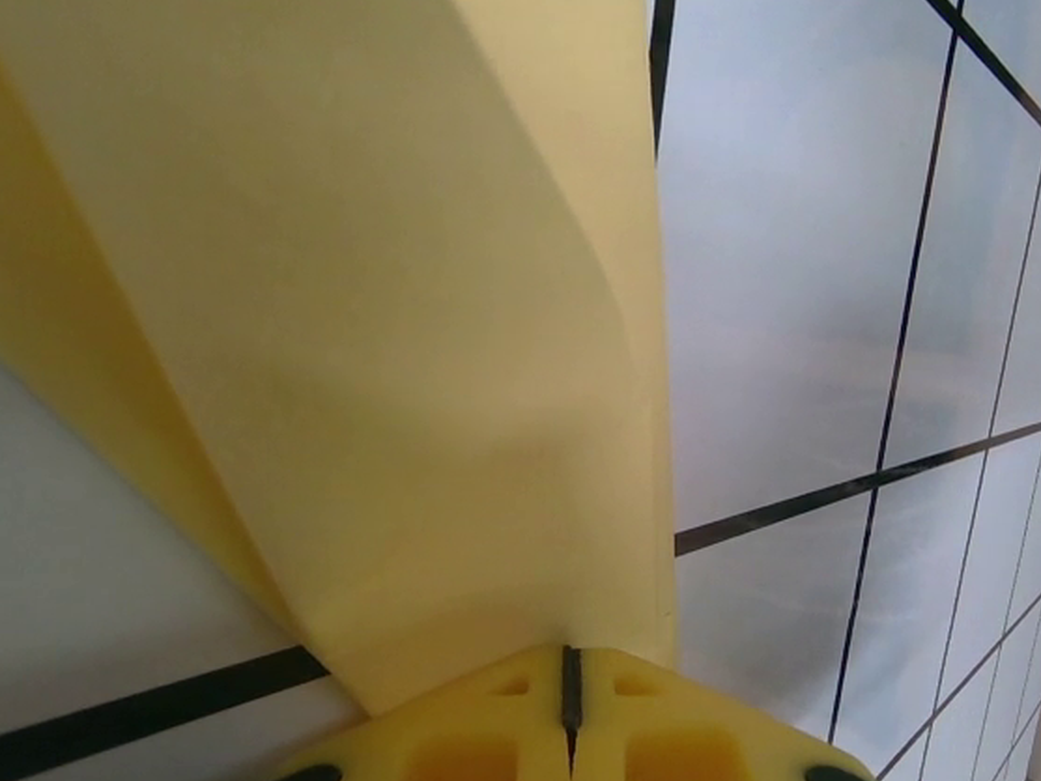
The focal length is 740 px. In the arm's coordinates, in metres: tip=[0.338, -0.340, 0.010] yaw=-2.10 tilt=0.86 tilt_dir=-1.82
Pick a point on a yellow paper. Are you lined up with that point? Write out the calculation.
Yellow paper: at (363, 189)
Going straight down, the gripper lands at: (554, 673)
Offset right in the image ≈ -0.023 m
Offset up in the image ≈ 0.059 m
Image right, in the arm's axes = (cos(yaw), sin(yaw)) = (cos(-2.10), sin(-2.10)) = (-0.505, -0.863)
Image up, in the arm's axes = (-sin(yaw), cos(yaw)) = (0.863, -0.505)
Move = offset right × image right + offset up × image up = -0.023 × (-0.505, -0.863) + 0.059 × (0.863, -0.505) = (0.063, -0.010) m
Target = tip + move = (0.338, -0.340) + (0.063, -0.010) = (0.401, -0.350) m
Distance to move = √(0.063² + (-0.010)²) = 0.064 m
Lined up (within 0.02 m)? 0.064 ≥ 0.02, so no
